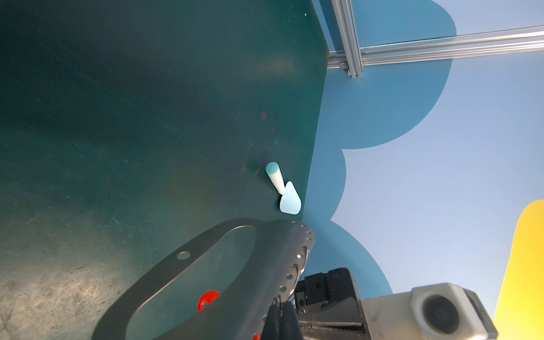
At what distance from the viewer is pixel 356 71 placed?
2.123ft

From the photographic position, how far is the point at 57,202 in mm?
168

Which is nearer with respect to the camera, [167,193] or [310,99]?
[167,193]

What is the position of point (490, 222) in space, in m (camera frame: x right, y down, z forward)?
(0.534, 0.119, 0.494)

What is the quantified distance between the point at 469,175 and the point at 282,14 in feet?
1.853

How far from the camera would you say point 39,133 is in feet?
0.520

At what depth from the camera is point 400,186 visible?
58.8 cm

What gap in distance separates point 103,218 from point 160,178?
61 mm

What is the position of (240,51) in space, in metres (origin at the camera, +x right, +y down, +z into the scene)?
(-0.045, -0.158, 0.327)

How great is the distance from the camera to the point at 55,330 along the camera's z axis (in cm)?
16.9

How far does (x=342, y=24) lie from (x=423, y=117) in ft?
1.046

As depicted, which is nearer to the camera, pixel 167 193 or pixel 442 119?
pixel 167 193

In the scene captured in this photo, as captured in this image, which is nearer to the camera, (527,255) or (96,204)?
(96,204)

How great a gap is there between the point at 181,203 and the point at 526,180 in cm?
73.5

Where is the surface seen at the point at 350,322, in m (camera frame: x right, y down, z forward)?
(0.062, 0.111, 0.157)

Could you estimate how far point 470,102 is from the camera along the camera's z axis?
54.2 cm

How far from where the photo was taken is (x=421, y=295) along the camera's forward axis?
141 millimetres

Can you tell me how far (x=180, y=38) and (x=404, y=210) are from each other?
0.620m

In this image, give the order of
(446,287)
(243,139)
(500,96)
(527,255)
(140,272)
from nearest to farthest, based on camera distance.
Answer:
(446,287) → (140,272) → (243,139) → (527,255) → (500,96)

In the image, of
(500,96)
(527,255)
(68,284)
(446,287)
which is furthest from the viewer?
(500,96)

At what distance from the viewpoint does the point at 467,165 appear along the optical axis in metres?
0.529

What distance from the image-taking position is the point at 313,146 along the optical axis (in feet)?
2.113

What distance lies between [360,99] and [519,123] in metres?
0.365
